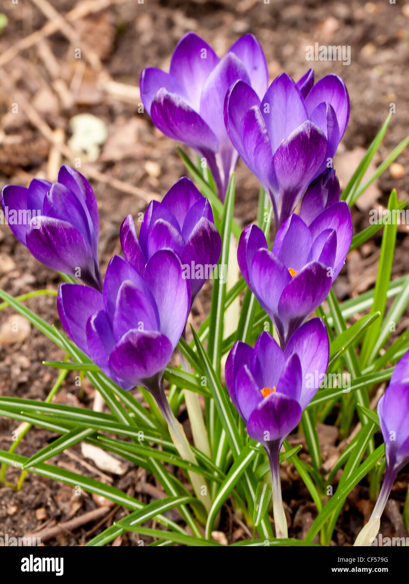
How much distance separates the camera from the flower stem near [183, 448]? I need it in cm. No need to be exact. 37
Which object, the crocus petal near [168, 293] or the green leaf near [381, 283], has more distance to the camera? green leaf
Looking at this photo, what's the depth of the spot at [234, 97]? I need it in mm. 339
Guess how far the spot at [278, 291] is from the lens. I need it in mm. 321
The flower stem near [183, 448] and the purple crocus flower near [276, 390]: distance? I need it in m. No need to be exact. 0.08
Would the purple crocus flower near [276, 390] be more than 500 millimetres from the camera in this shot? nope
